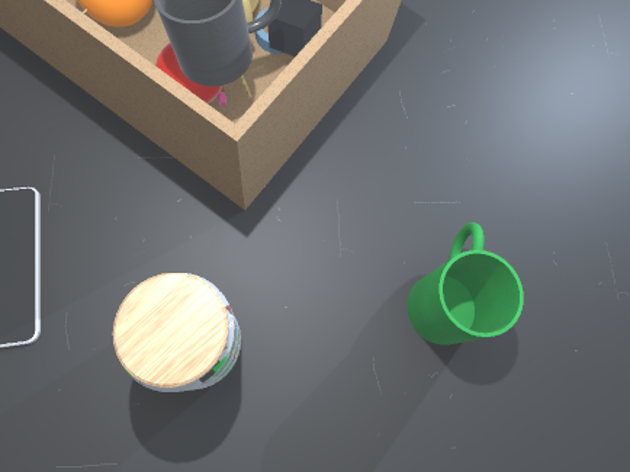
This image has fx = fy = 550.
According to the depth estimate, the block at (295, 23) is 53cm from the camera.
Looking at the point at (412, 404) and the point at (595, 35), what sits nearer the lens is the point at (412, 404).
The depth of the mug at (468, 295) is 55cm.
